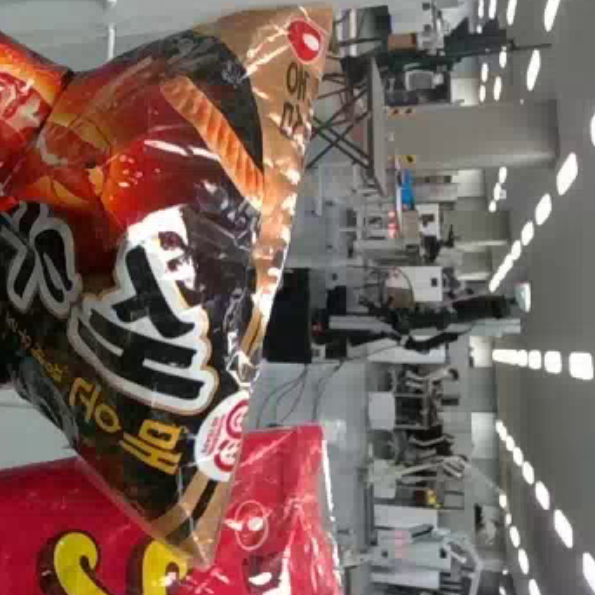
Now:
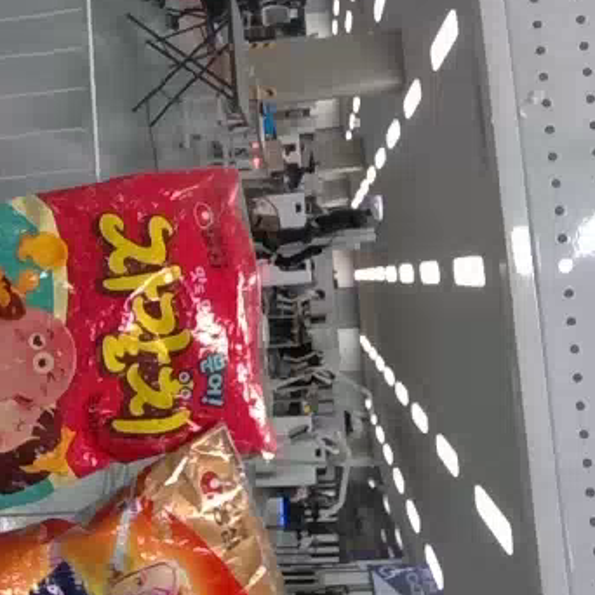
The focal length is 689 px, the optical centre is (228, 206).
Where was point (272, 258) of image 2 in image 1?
[402, 340]
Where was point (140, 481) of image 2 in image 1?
out of view
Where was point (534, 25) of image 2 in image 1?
out of view
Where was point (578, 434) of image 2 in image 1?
out of view
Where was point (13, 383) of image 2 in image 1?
out of view
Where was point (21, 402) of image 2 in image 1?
out of view
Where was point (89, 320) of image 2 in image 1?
out of view
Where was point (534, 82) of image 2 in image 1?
out of view
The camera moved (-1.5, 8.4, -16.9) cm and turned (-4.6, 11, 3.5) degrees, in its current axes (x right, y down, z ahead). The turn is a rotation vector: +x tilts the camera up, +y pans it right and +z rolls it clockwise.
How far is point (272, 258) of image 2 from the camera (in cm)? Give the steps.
In image 1: (402, 340)
Lens distortion: small
With the camera's turn undone = (402, 340) rotated by (4.6, -11, -3.5) degrees = (271, 274)
Disparity in y = 274 - 258 = 16 px
Pixels from centre = 274 - 206 = 68 px
Depth = (focal length · move down - pixels from centre · move ahead) / disparity = (689 · 8.4 - 68 · (-16.9)) / 16 = (5787.6 - (-1149.2)) / 16 = 6936.8 / 16 = 433.6 cm
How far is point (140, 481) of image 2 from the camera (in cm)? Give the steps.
In image 1: out of view, so can't triangulate
Estimated depth ≈ 36.4 cm
